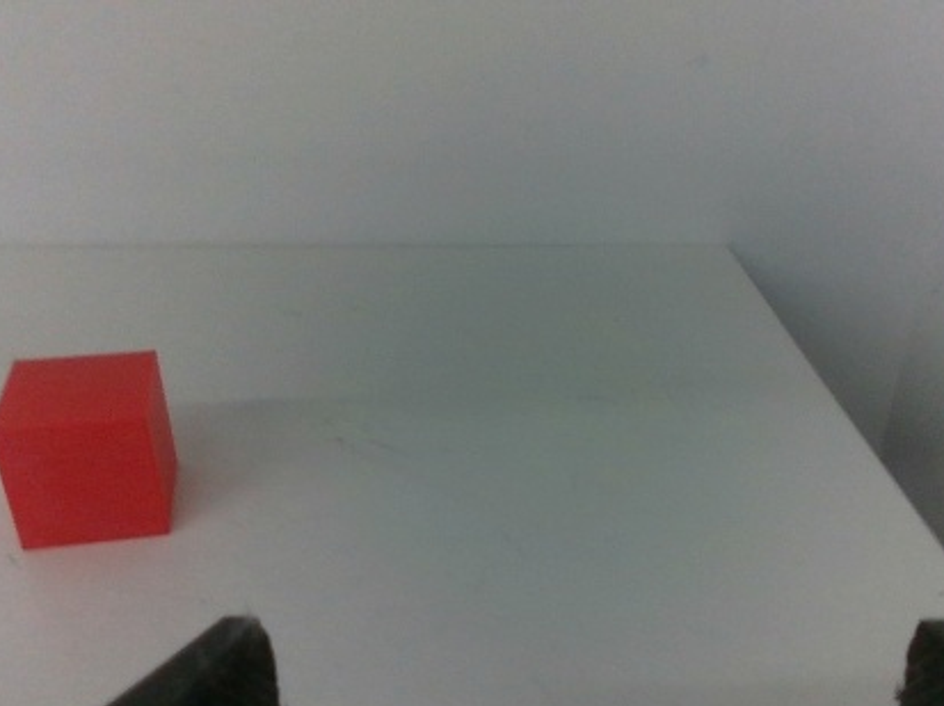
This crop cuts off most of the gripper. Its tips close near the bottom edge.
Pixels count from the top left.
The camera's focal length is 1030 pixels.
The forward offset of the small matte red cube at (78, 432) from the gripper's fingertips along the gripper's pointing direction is 22 centimeters.
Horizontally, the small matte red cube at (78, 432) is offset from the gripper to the left.
